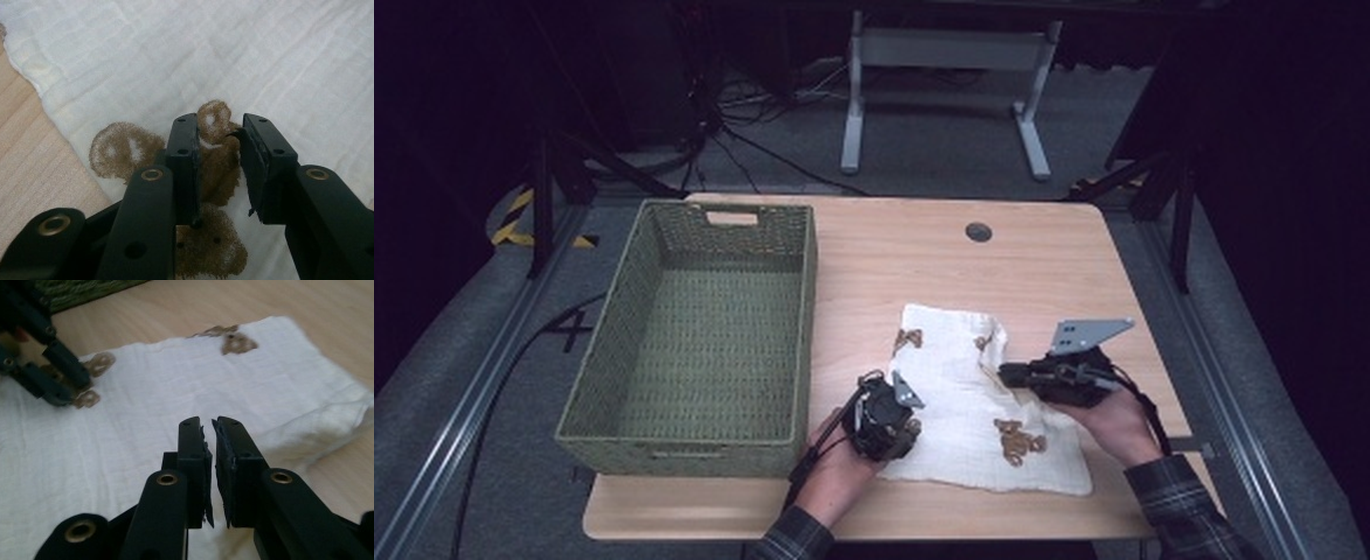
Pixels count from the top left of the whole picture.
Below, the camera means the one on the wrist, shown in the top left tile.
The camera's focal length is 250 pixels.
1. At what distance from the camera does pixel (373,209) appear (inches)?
Close to 4.2 in.
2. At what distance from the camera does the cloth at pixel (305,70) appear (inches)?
Close to 4.9 in.
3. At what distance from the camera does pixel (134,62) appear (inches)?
Close to 5.0 in.
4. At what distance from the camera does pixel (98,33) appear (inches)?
Close to 5.1 in.
